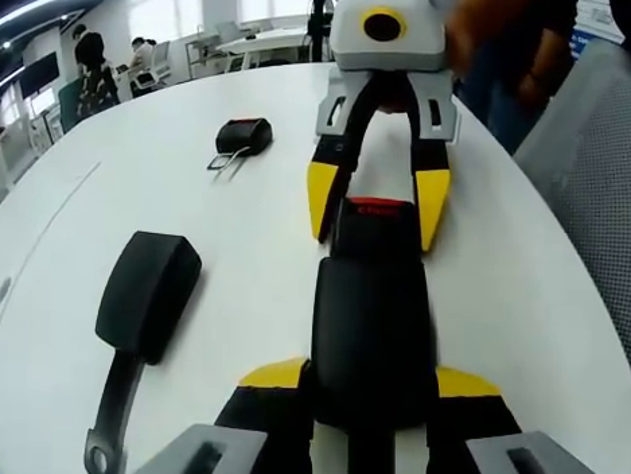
What's the depth of pixel (287, 4) in this frame?
[1] 276.9 cm
[2] 159.5 cm
[3] 91.9 cm
Answer: 1
What's the depth of pixel (283, 397) in this frame?
[1] 8.1 cm
[2] 13.8 cm
[3] 4.7 cm
Answer: 1
What's the depth of pixel (136, 155) in this frame?
[1] 18.8 cm
[2] 33.1 cm
[3] 58.4 cm
[4] 10.7 cm
Answer: 2
What's the depth of pixel (585, 191) in this frame?
[1] 16.3 cm
[2] 28.9 cm
Answer: 1
What's the depth of pixel (205, 23) in this frame?
[1] 606.8 cm
[2] 138.2 cm
[3] 289.6 cm
Answer: 3
What's the depth of pixel (358, 357) in this frame?
[1] 3.1 cm
[2] 6.8 cm
[3] 10.0 cm
[4] 4.6 cm
Answer: 3
camera to pixel (324, 243) distance pls
[1] 18.1 cm
[2] 7.5 cm
[3] 11.6 cm
Answer: 1
Could you tell me how far apart pixel (136, 155) and pixel (205, 23) really are?
[1] 2653.3 cm
[2] 401.3 cm
[3] 1413.7 cm
[4] 753.3 cm
Answer: 2
